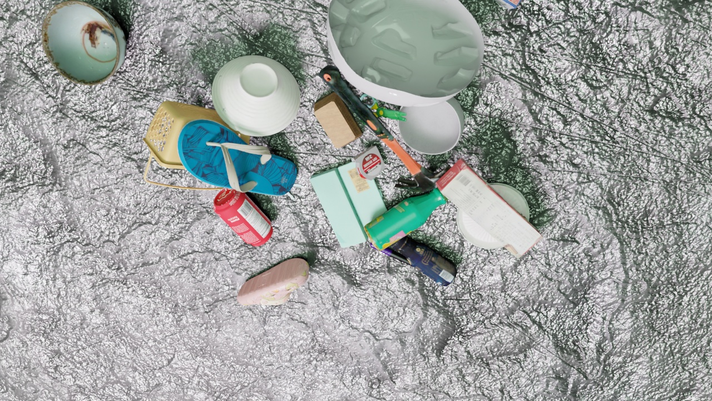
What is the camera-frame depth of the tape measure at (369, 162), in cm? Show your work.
Opposite edges: (358, 173), (382, 157)
Real span across the line of sight ≈ 6.1 cm
Span in the image = √((382 − 358)² + (173 − 157)²) = 29 px
Focal length ≈ 510 px
Depth = focal length × real span ÷ span in the image = 510 × 6.1 ÷ 29 = 107.3 cm
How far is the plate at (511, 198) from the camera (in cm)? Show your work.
Opposite edges: (467, 241), (521, 193)
Real span across the line of sight ≈ 15.9 cm
Span in the image = √((521 − 467)² + (241 − 193)²) = 72 px
Depth = focal length × real span ÷ span in the image = 510 × 15.9 ÷ 72 = 112.6 cm
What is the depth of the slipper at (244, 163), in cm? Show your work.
Opposite edges: (179, 135), (290, 190)
Real span across the line of sight ≈ 25.0 cm
Span in the image = √((290 − 179)² + (190 − 135)²) = 124 px
Depth = focal length × real span ÷ span in the image = 510 × 25.0 ÷ 124 = 102.8 cm
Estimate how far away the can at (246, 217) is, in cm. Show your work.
Opposite edges: (219, 191), (268, 240)
Real span across the line of sight ≈ 15.4 cm
Span in the image = √((268 − 219)² + (240 − 191)²) = 69 px
Depth = focal length × real span ÷ span in the image = 510 × 15.4 ÷ 69 = 113.8 cm
